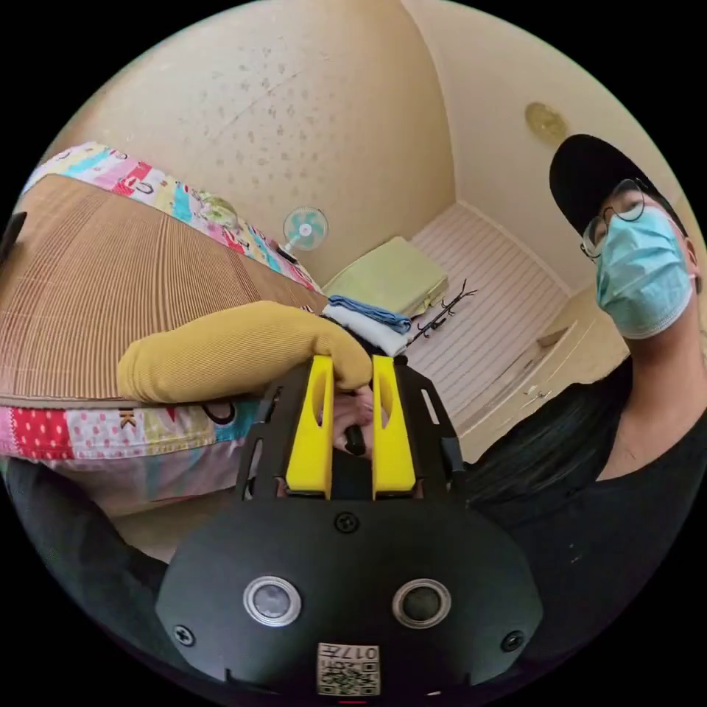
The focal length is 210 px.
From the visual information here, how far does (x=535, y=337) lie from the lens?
7.357ft

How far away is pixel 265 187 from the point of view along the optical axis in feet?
4.128

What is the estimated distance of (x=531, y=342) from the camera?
2267 millimetres

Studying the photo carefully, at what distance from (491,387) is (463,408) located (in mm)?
484

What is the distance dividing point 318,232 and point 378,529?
1.971 metres

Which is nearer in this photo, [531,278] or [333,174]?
[333,174]

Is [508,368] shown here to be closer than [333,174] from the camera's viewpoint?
No

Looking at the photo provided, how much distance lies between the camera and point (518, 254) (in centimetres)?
233.8

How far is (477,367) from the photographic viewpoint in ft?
8.391

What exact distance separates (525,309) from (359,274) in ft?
7.893

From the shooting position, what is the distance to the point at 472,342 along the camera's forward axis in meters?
2.591

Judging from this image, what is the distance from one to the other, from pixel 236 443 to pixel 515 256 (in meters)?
3.721

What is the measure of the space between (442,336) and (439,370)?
18.60 inches

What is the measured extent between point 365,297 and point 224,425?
240.4 cm

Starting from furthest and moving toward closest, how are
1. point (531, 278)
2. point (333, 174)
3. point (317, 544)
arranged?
point (531, 278) > point (333, 174) > point (317, 544)

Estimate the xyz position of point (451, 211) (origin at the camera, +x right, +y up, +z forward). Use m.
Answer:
(1.555, 2.447, 2.709)

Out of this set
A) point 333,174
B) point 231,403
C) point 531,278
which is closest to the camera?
point 231,403

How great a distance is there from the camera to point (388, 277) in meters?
2.499

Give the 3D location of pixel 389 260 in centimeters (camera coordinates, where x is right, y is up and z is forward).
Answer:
(42.8, 132.0, 255.2)

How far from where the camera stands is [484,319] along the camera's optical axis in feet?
8.314

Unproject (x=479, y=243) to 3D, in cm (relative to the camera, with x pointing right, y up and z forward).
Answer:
(187.9, 178.2, 255.7)

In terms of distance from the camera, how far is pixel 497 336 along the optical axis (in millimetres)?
2463

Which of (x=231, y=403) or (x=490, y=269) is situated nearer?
(x=231, y=403)
